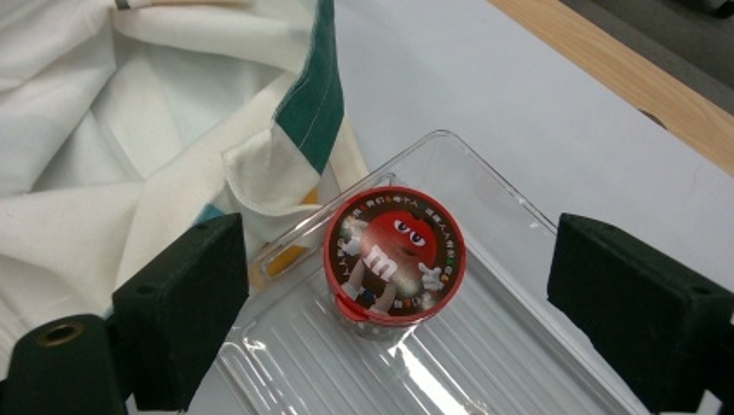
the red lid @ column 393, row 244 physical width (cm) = 6.2
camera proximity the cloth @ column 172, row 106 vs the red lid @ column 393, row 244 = red lid
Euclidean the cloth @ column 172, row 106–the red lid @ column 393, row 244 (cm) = 22.5
